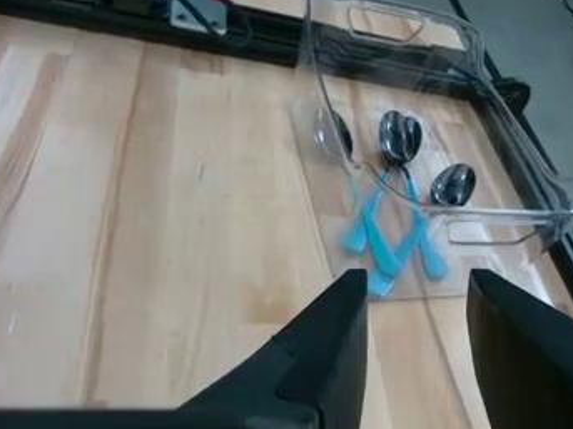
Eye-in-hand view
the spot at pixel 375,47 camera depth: 587 mm
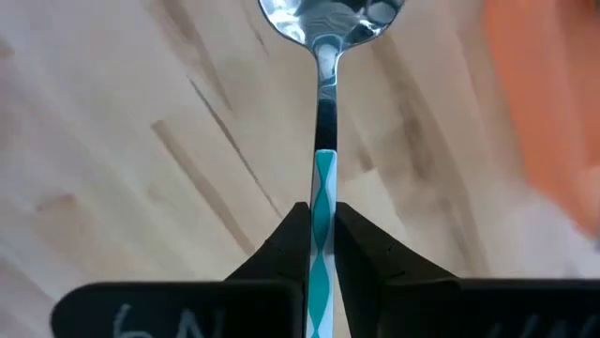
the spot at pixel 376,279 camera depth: 68 mm
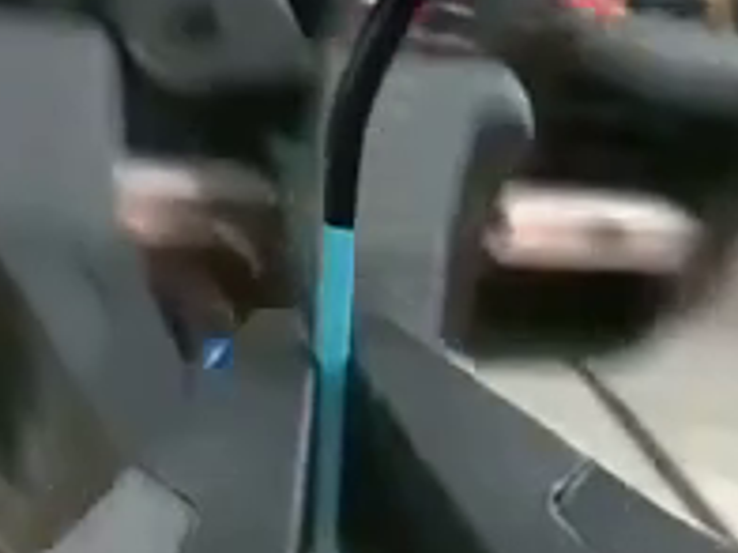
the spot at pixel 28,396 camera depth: 122 mm
